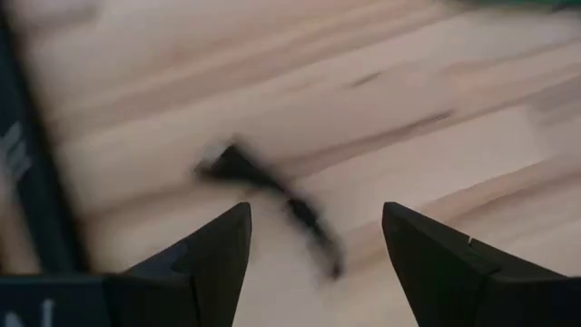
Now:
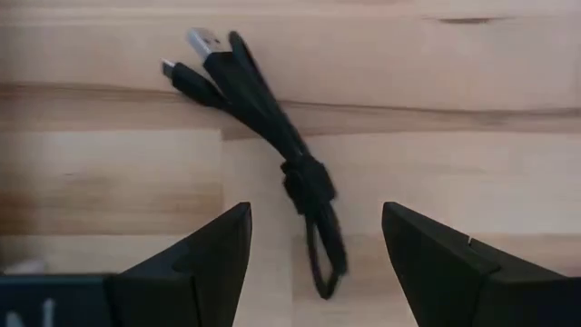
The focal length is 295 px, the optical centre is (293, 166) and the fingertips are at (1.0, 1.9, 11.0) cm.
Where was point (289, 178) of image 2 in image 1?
[297, 209]
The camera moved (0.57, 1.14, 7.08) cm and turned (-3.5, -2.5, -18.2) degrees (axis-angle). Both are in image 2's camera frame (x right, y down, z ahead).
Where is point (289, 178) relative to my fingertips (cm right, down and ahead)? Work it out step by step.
Match in image 1: (297, 209)
Lens distortion: small
With the camera's turn undone = (297, 209) rotated by (3.5, 2.5, 18.2) degrees = (299, 192)
Parallax in y = 192 − 178 = 14 px
Pixels from centre = 192 − 166 = 26 px
Depth = (focal length × move down − pixels from centre × move ahead) / parallax = (295 × 1.14 − 26 × 7.08) / 14 = (336.3 − 184.08) / 14 = 152.22 / 14 = 10.9 cm
Right of the camera = (x − centre x) × depth / focal length = (289 − 293) × 10.9 / 295 = -0.1 cm
Down from the camera = (y − centre y) × depth / focal length = (178 − 166) × 10.9 / 295 = 0.4 cm
Offset = (right, down, depth) − fingertips = (-0.1, 0.4, 10.9) − (1.0, 1.9, 11.0) = (-1.1, -1.5, -0.1) cm
Between the fingers? maybe
